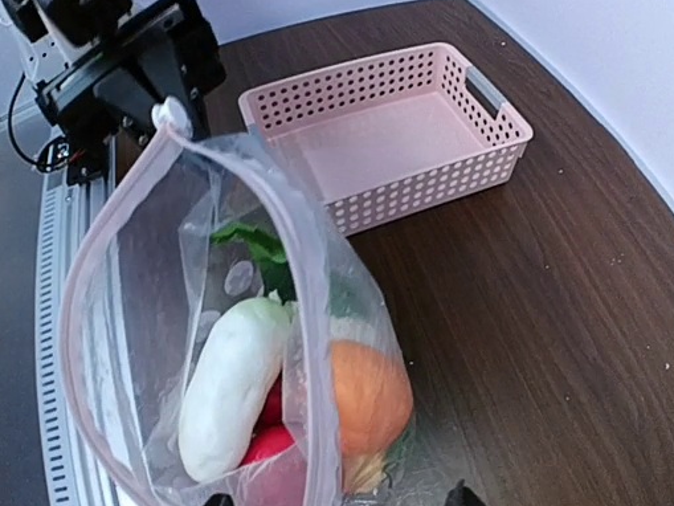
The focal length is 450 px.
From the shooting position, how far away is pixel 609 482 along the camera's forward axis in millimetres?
335

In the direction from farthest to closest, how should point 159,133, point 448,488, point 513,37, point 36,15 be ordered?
point 513,37 > point 448,488 > point 36,15 > point 159,133

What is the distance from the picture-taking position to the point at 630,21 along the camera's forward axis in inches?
18.94

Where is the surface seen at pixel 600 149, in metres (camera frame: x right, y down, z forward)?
(0.377, -0.152, 0.558)

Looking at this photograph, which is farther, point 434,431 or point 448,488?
point 434,431

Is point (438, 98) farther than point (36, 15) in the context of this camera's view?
Yes

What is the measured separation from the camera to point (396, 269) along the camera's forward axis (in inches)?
18.64

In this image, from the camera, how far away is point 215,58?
25.0cm

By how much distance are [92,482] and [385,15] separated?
0.855 metres

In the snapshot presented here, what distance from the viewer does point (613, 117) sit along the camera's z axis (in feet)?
1.916

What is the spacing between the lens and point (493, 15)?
2.494 feet

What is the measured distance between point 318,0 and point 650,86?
609mm

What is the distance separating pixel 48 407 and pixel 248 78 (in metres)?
0.550

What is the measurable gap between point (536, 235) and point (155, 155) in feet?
1.440

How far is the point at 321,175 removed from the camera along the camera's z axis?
0.546 meters

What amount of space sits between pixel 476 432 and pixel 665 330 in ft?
0.851

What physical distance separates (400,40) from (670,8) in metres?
0.442

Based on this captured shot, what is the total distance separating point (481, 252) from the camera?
1.572 feet

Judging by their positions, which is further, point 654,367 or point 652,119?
point 652,119

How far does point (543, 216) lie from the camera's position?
1.638 feet

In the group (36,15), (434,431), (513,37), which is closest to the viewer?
(36,15)

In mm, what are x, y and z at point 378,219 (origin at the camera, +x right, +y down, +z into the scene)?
(44, -36, 484)

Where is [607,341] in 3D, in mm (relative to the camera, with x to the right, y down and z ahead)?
(287, 91, 411)
